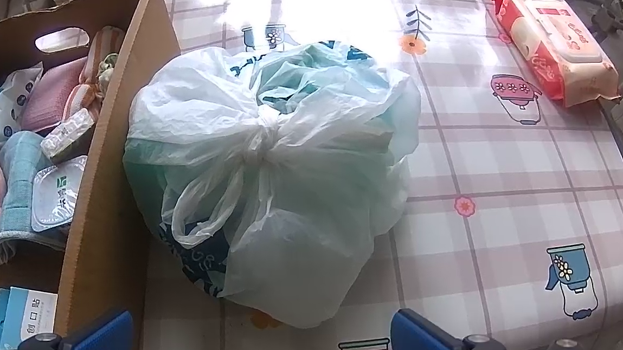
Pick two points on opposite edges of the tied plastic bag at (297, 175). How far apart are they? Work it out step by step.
Real size ~ 21.7 cm
Edges: (131, 111), (400, 216)
Size in the image = sqrt((400 - 131)**2 + (216 - 111)**2) = 289 px
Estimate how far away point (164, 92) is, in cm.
27.7
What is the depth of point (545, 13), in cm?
36.8
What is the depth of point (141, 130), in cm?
27.2
